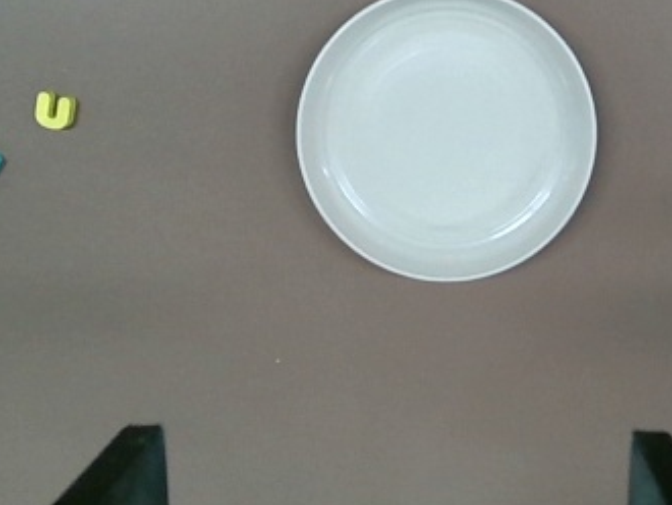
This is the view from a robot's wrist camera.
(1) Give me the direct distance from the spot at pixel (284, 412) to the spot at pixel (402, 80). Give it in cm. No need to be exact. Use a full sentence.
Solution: The spot at pixel (402, 80) lies at a distance from the spot at pixel (284, 412) of about 27 cm.
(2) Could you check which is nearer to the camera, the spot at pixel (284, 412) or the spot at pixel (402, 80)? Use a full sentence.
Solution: In the depth comparison of the spot at pixel (284, 412) and the spot at pixel (402, 80), the closer one is the spot at pixel (402, 80).
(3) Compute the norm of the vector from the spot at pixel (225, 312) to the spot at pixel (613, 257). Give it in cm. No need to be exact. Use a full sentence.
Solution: From the spot at pixel (225, 312) to the spot at pixel (613, 257) it is 28 cm.
